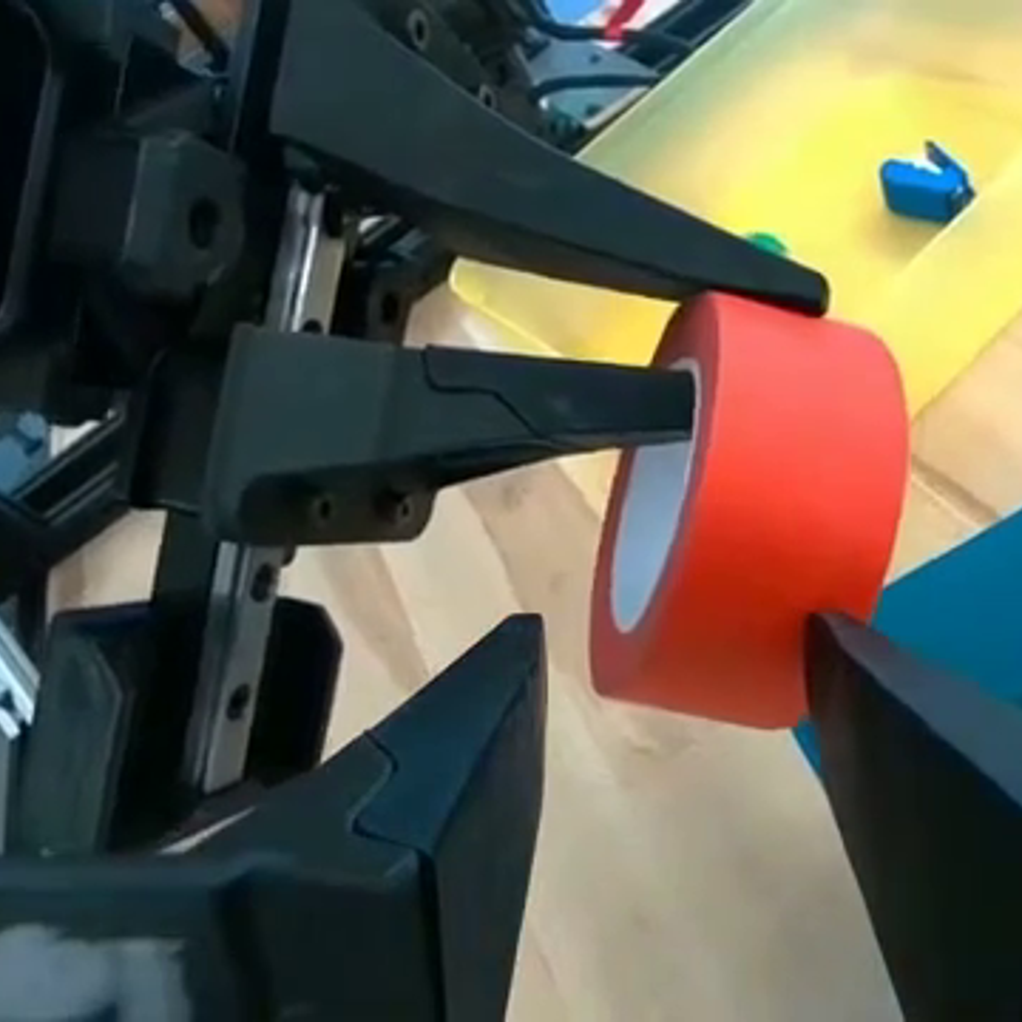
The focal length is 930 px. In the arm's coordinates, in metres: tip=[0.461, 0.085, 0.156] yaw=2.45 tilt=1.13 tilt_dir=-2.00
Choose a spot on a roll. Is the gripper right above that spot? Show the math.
Roll: pixel (750, 518)
Going straight down, the gripper lands at: (712, 675)
Gap right in the picture ~ 0.010 m
Gap up in the picture ~ 0.013 m
Picture right, in the arm's axes = (cos(yaw), sin(yaw)) = (cos(2.45), sin(2.45)) = (-0.770, 0.638)
Picture up, in the arm's axes = (-sin(yaw), cos(yaw)) = (-0.638, -0.770)
Move = gap right * picture right + gap up * picture up = 0.010 * (-0.770, 0.638) + 0.013 * (-0.638, -0.770) = (-0.016, -0.004) m
Target = tip + move = (0.461, 0.085) + (-0.016, -0.004) = (0.445, 0.081) m
Length of the move = sqrt((-0.016)**2 + (-0.004)**2) = 0.016 m
Lined up (within 0.02 m)? 0.016 < 0.02, so yes
